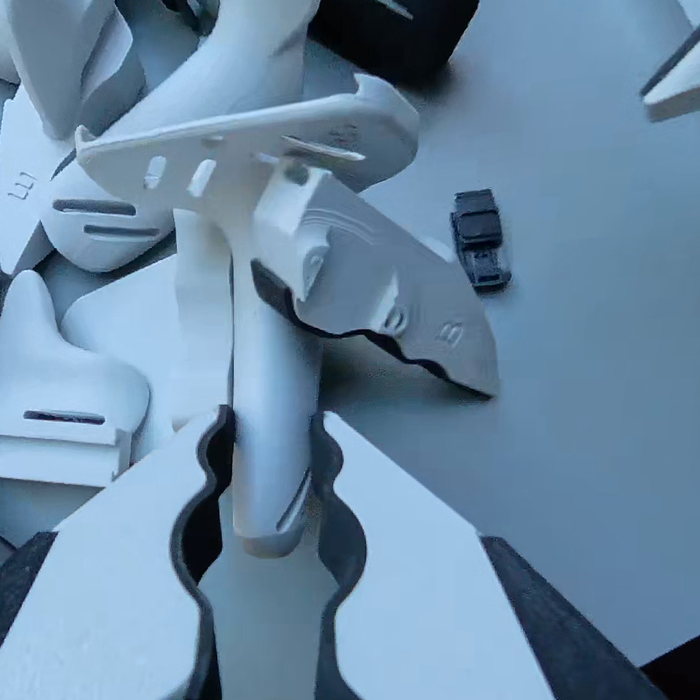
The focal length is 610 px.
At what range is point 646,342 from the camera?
0.20m

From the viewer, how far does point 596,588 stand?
17.4 cm

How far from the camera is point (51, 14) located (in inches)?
6.70

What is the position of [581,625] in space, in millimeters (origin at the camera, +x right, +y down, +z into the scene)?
(31, 38, 80)

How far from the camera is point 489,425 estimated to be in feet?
0.61

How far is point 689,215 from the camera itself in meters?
0.21

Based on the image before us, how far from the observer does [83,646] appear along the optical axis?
0.217ft

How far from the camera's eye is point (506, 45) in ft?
0.74

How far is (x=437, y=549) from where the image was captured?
0.09 meters

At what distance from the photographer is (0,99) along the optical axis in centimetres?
20.2
